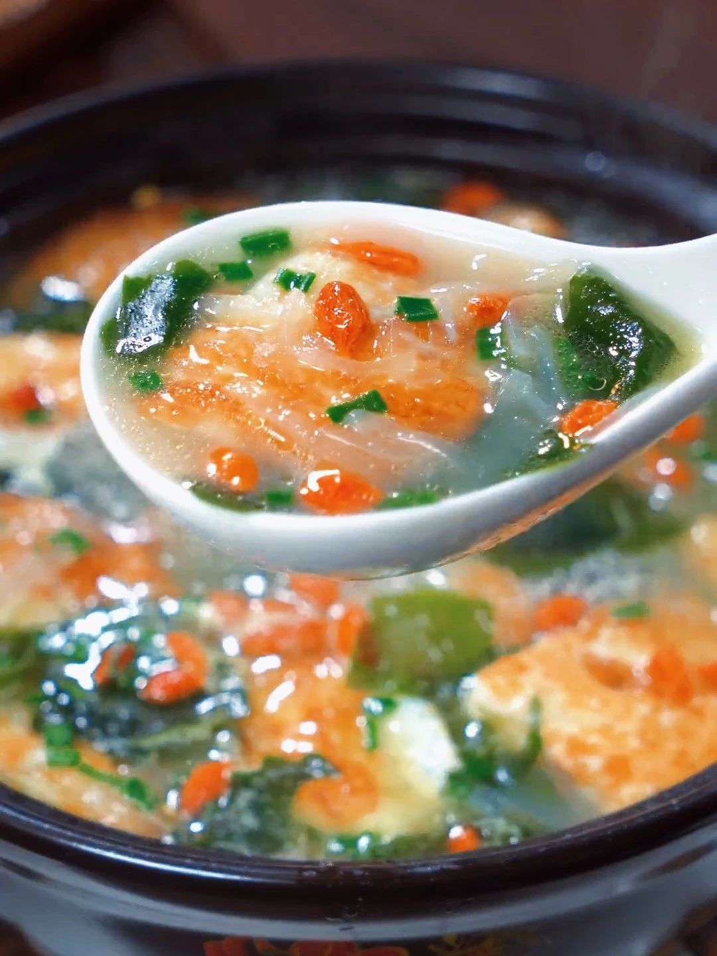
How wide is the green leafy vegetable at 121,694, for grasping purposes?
2.5 cm
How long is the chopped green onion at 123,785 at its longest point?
1.3 cm
